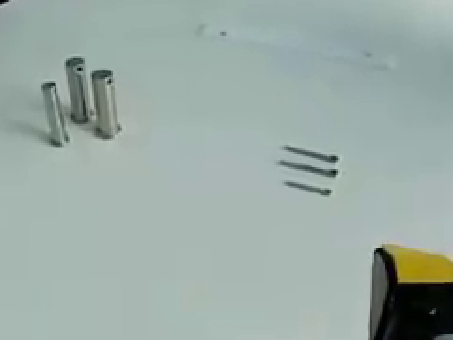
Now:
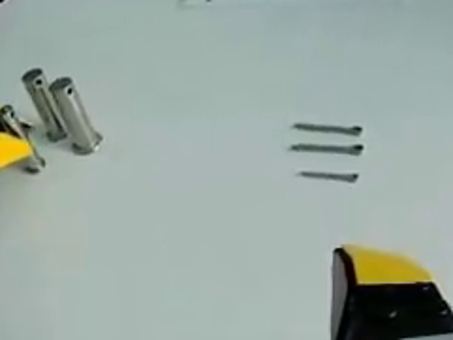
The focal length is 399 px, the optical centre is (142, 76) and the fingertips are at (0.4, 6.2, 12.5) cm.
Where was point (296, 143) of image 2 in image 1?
[284, 160]
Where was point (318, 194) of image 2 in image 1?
[298, 203]
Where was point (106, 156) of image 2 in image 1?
[124, 145]
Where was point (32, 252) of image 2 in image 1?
[53, 212]
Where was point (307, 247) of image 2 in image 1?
[288, 250]
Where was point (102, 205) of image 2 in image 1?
[119, 182]
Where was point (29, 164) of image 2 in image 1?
[54, 138]
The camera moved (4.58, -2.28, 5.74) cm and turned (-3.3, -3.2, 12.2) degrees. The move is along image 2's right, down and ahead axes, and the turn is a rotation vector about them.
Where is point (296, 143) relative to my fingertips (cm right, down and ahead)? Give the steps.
Match in image 1: (284, 160)
Lens distortion: significant, but it mostly cancels in the depth
With the camera's turn undone = (284, 160) rotated by (3.3, 3.2, -12.2) degrees = (321, 103)
Shift in y = 103 - 143 = -40 px
Pixels from centre = 103 - 76 = 27 px
Depth = (focal length × move down - pixels from centre × move ahead) / shift = (399 × (-2.28) - 27 × 5.74) / (-40) = (-909.72 - 154.98) / (-40) = -1064.7 / (-40) = 26.6 cm
Right of the camera ≈ 10.8 cm
Down from the camera ≈ 4.8 cm
From the fingertips = (right, down, depth) - fingertips = (10.8, 4.8, 26.6) - (0.4, 6.2, 12.5) = (10.4, -1.4, 14.1) cm
Between the fingers? no
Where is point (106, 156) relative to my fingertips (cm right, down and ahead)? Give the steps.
Match in image 1: (124, 145)
Lens distortion: small
With the camera's turn undone = (124, 145) rotated by (3.3, 3.2, -12.2) degrees = (159, 122)
Shift in x = 159 - 106 = 53 px
Pixels from centre = 159 - 142 = 17 px
Depth = (focal length × move right - pixels from centre × move ahead) / shift = (399 × 4.58 - 17 × 5.74) / 53 = (1827.42 - 97.58) / 53 = 1729.84 / 53 = 32.6 cm
Right of the camera ≈ -3.0 cm
Down from the camera ≈ 6.7 cm
From the fingertips = (right, down, depth) - fingertips = (-3.0, 6.7, 32.6) - (0.4, 6.2, 12.5) = (-3.4, 0.5, 20.1) cm
Between the fingers? no
